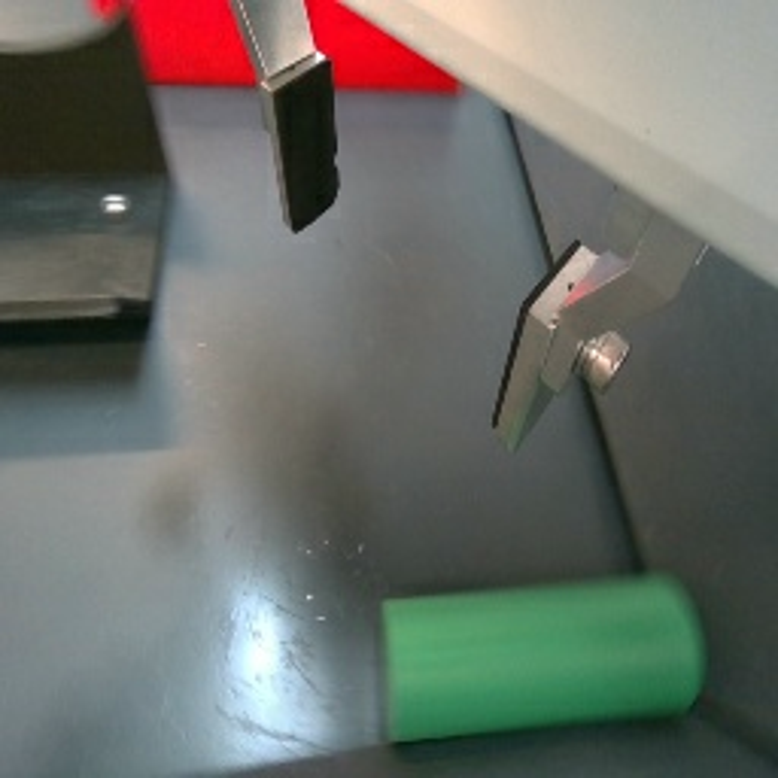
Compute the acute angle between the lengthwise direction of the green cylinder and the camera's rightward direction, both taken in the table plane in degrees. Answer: 5 deg
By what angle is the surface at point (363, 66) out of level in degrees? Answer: 88 deg
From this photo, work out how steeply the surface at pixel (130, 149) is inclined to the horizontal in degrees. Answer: 89 deg
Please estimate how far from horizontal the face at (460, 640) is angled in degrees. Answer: 3 deg
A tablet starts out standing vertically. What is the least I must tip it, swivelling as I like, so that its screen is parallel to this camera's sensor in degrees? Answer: 56 deg
